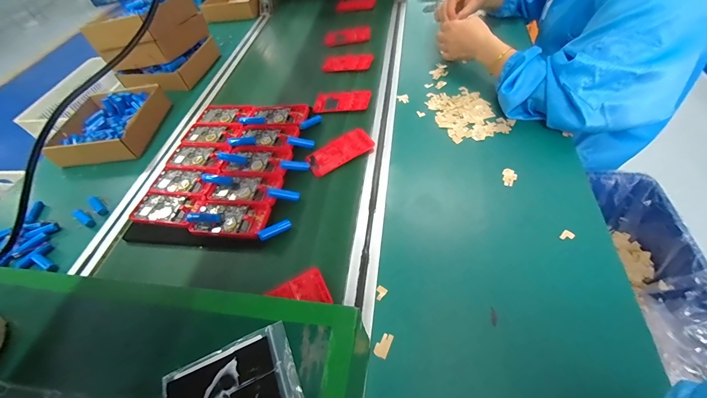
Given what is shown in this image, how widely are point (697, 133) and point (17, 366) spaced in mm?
2268

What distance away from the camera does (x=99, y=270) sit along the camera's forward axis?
1.572ft

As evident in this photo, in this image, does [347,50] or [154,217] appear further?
[347,50]

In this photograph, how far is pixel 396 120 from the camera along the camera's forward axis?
624 millimetres

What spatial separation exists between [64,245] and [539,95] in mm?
853

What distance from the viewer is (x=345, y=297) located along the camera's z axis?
1.334ft

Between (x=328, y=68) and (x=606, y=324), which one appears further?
(x=328, y=68)

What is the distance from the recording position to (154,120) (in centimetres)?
70.3

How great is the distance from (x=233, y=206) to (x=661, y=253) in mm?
783

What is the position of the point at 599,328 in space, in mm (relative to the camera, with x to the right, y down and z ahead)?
(286, 151, 368)

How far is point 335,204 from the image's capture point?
520 mm

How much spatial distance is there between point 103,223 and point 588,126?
32.84 inches

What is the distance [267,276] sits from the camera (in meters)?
0.436

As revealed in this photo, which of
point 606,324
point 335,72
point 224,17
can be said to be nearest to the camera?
point 606,324

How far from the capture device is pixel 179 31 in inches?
30.80

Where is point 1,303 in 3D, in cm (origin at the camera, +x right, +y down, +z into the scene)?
(-37.5, 11.1, 33.7)

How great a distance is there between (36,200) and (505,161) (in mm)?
860

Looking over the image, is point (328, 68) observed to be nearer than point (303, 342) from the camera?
No

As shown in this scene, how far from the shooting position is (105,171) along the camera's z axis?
25.74 inches

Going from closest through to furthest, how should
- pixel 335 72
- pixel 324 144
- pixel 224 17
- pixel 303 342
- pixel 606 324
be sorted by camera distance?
pixel 303 342
pixel 606 324
pixel 324 144
pixel 335 72
pixel 224 17

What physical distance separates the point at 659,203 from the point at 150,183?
954mm

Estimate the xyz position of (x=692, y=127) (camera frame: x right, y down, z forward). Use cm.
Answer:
(158.0, -33.2, 147.6)

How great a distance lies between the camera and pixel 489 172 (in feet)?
1.668
